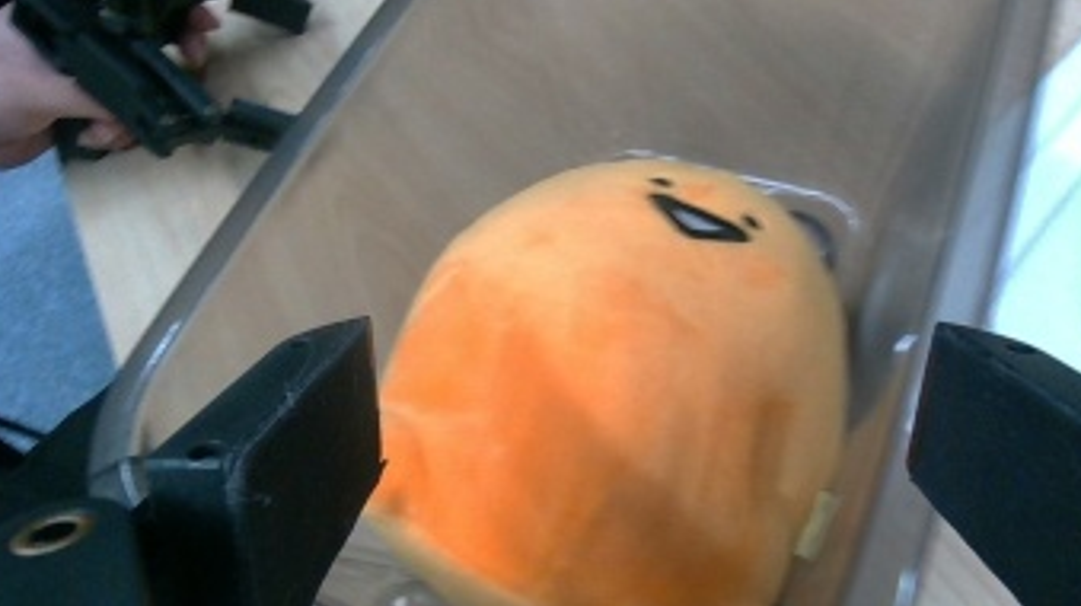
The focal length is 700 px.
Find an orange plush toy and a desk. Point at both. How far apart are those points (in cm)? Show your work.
Orange plush toy: at (620, 438), depth ~ 14.6 cm
Desk: at (141, 218), depth ~ 35.7 cm
Difference across the image ~ 24.7 cm
Depth difference = 35.7 - 14.6 = 21.1 cm
Total distance = sqrt(difference across the image**2 + depth difference**2) = sqrt(24.7**2 + 21.1**2) = 32.5 cm
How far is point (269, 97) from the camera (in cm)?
38.0
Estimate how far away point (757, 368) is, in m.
0.161
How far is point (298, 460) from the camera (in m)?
0.073
